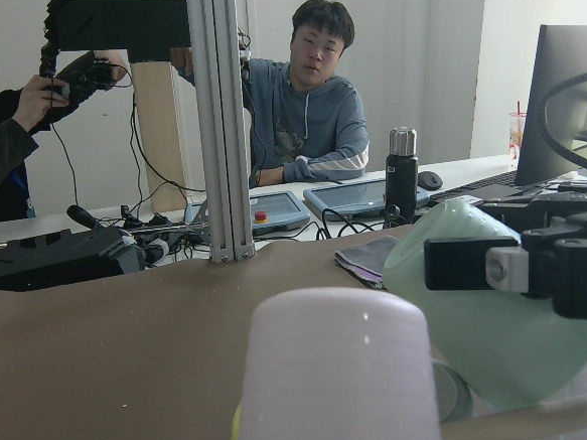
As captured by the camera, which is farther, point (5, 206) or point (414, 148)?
point (5, 206)

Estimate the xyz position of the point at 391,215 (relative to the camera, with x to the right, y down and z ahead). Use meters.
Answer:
(0.200, -0.008, 0.957)

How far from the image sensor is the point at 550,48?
34.32 inches

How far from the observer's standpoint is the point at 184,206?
1.304 m

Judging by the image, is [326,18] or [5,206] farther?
[326,18]

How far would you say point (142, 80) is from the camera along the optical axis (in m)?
1.179

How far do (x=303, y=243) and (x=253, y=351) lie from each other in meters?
0.664

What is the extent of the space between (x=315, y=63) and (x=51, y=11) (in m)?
0.764

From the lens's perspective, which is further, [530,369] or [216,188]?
[216,188]

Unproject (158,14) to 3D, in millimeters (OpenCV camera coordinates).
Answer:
(-325, -496, 1130)

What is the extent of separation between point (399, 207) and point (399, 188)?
4.2 centimetres

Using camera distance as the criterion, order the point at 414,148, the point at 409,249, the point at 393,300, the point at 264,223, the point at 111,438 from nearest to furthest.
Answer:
the point at 393,300
the point at 409,249
the point at 111,438
the point at 414,148
the point at 264,223

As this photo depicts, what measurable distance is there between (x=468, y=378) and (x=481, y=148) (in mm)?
2367

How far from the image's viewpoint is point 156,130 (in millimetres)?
1225

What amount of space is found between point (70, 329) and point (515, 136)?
145.3 cm

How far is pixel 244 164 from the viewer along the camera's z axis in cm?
70.0

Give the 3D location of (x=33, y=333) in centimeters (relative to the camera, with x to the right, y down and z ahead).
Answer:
(-32.0, 14.0, 58.3)

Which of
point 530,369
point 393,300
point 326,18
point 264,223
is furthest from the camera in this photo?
point 326,18

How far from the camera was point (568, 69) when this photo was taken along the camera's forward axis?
0.925 metres

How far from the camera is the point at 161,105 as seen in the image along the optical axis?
47.58 inches

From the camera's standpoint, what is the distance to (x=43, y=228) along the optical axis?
48.00 inches

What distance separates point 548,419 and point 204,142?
0.552 m

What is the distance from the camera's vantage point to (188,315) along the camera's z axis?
0.608 metres
